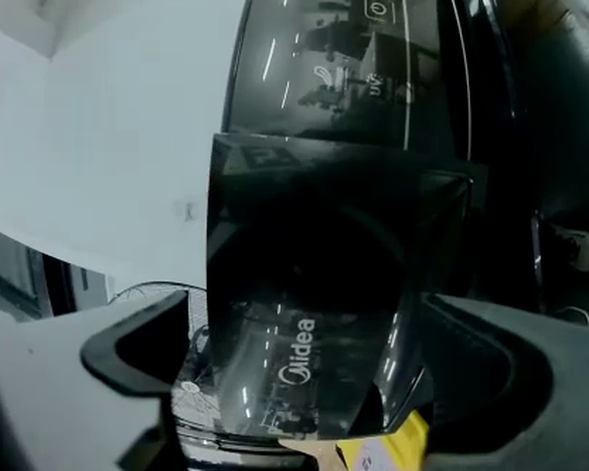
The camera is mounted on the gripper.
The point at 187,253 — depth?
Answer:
93 centimeters.
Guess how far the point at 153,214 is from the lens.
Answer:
88 centimeters.
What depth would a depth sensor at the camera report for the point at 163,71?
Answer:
73 centimeters.
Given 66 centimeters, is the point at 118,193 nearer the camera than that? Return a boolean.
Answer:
False
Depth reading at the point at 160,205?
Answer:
87 centimeters.
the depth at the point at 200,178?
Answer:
86 centimeters.
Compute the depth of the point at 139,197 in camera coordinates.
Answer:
85 centimeters.
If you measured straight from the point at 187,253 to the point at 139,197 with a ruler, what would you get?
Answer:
35 centimeters.
